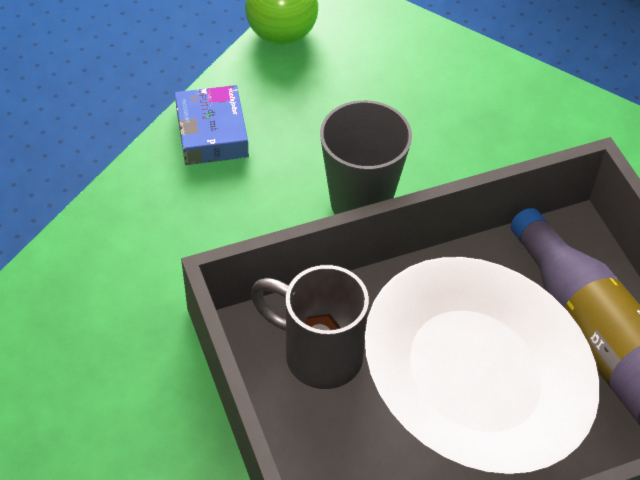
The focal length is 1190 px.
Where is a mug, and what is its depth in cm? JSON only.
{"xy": [313, 346], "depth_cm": 93.8}
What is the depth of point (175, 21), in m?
2.182
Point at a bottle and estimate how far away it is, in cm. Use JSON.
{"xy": [589, 304], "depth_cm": 96.7}
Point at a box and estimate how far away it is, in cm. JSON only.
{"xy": [211, 125], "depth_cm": 113.3}
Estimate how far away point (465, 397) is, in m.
0.918
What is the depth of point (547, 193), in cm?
108.1
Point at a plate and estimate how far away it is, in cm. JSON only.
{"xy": [482, 365], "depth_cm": 94.0}
